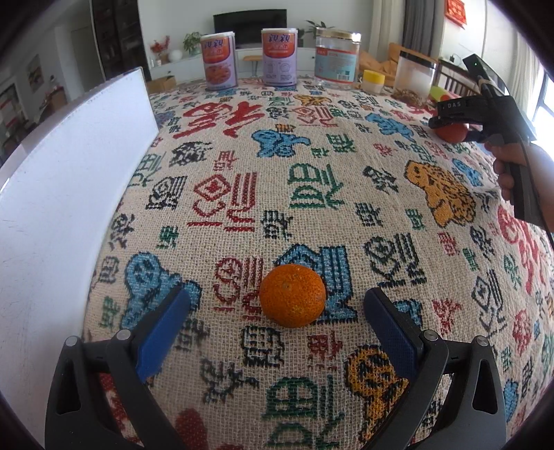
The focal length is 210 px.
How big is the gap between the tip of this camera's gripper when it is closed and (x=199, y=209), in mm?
78

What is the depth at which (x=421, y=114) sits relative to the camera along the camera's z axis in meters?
0.302

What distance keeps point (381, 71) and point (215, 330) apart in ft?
7.201

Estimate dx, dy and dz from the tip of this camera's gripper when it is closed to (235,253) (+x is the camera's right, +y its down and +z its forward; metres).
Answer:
(-0.024, -0.020, 0.000)

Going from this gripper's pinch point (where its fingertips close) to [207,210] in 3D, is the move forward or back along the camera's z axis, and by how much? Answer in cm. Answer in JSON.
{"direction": "forward", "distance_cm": 2.1}

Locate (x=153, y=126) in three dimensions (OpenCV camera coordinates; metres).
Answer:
(-0.155, -0.132, 0.221)

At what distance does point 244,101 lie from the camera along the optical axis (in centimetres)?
28.8

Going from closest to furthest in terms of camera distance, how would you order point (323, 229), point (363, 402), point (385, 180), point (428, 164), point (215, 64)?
point (363, 402)
point (323, 229)
point (385, 180)
point (428, 164)
point (215, 64)

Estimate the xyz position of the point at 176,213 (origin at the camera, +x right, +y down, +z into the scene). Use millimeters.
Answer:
(-75, -12, 151)

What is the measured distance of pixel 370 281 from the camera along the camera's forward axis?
11.6 cm

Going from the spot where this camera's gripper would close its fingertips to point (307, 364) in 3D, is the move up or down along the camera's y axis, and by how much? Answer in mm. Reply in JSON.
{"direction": "down", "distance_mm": 33}

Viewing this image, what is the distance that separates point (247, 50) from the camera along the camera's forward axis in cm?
183.8

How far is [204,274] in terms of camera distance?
0.122 m

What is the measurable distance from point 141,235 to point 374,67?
2.175 metres

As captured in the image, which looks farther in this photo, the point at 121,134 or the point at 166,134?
the point at 166,134

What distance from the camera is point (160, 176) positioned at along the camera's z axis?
7.10 inches

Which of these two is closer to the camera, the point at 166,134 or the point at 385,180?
the point at 385,180

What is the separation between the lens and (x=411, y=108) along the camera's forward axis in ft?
1.021

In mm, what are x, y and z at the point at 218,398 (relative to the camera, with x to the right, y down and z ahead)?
(-28, 84, 79)

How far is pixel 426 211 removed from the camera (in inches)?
5.87

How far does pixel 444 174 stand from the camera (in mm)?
184

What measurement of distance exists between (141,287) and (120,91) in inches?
7.40

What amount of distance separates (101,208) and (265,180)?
0.142 metres

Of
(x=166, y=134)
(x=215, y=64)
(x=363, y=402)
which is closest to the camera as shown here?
(x=363, y=402)

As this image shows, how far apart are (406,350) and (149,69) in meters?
3.242

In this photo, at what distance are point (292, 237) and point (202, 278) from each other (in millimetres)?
62

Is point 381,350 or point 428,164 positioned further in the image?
point 428,164
